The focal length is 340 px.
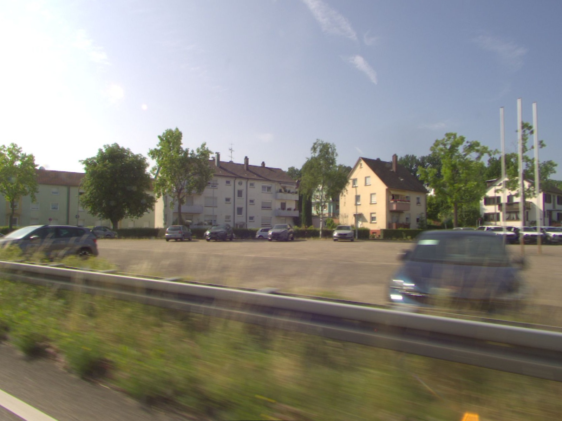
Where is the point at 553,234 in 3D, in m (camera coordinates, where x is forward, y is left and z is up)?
(33.72, -25.26, -2.18)

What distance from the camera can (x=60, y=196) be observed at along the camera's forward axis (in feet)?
189

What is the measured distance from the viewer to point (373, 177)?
52491mm

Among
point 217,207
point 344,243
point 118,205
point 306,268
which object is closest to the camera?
point 306,268

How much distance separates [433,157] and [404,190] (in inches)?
423

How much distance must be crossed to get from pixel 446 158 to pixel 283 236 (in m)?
21.0

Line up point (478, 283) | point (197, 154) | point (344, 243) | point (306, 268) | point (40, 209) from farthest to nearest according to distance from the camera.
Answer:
point (40, 209) > point (197, 154) > point (344, 243) > point (306, 268) > point (478, 283)

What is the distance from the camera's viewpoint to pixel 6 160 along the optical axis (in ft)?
114

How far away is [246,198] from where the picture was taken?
55.4 m

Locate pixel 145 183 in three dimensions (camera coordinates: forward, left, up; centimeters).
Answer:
(5151, 2072, 402)

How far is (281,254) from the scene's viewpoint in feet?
60.2

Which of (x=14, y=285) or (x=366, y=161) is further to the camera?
(x=366, y=161)

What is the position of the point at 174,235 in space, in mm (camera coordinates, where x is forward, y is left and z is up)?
(30749, 9753, -2240)

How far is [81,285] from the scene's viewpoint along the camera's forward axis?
14.5 feet

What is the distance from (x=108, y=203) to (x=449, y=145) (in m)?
42.7

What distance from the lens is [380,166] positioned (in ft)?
181

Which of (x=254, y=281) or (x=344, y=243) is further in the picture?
(x=344, y=243)

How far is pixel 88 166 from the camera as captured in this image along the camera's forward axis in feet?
144

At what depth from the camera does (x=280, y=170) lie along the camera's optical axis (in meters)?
64.5

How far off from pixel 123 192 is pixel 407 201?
4023 cm

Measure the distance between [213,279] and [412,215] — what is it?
48.7 metres

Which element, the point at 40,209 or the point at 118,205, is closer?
the point at 118,205

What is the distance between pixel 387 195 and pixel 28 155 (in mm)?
46155
